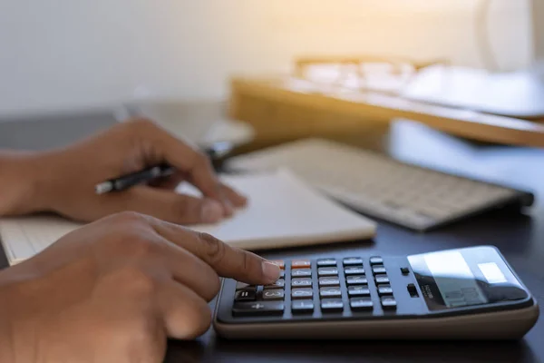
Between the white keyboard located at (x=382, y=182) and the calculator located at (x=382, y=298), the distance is 9.0 inches.
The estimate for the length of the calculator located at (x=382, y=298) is 6.3 inches.
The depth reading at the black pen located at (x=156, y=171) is 25.8 inches.
